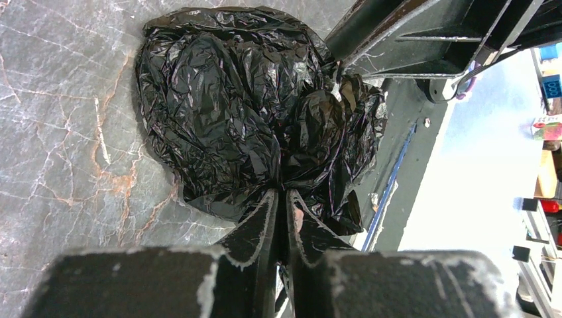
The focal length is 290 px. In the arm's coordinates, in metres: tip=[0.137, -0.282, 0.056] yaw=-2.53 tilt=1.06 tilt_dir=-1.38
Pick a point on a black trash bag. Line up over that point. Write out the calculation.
Black trash bag: at (252, 130)
Where the gripper would land: (236, 190)
Offset right in the image ≈ -0.016 m, ignoring height (the point only appears right of the landing spot because of the viewpoint)
Offset up in the image ≈ 0.032 m
Image right, in the arm's axes = (cos(yaw), sin(yaw)) = (cos(-2.53), sin(-2.53)) = (-0.819, -0.574)
Image up, in the arm's axes = (-sin(yaw), cos(yaw)) = (0.574, -0.819)
Move = offset right · image right + offset up · image up = -0.016 · (-0.819, -0.574) + 0.032 · (0.574, -0.819) = (0.031, -0.017) m
Goal = tip + move = (0.137, -0.282) + (0.031, -0.017) = (0.168, -0.299) m
Distance to move = √(0.031² + (-0.017)²) = 0.035 m
Lined up already (within 0.02 m)? 0.035 ≥ 0.02, so no
